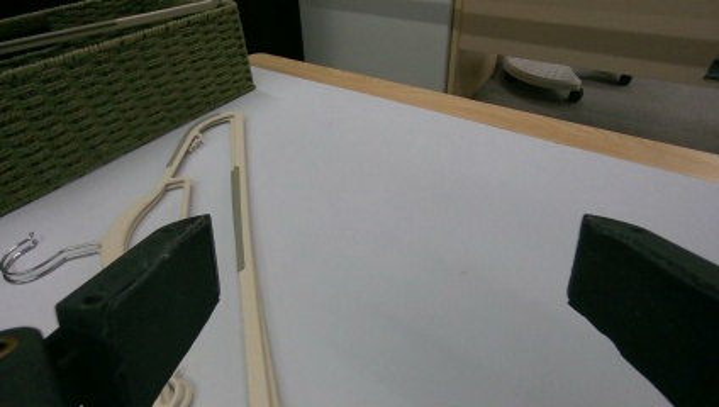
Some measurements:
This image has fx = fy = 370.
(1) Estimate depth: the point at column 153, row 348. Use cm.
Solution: Somewhere near 6.6 centimetres.
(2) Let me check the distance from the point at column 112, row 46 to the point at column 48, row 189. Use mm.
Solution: That's roughly 167 millimetres.
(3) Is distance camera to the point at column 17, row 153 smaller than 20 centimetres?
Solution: nope
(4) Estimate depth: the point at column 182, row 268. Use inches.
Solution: I'd estimate 3.0 inches.
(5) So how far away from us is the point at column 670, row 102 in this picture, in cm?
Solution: Its depth is about 162.6 centimetres.
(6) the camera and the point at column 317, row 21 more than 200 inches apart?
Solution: nope
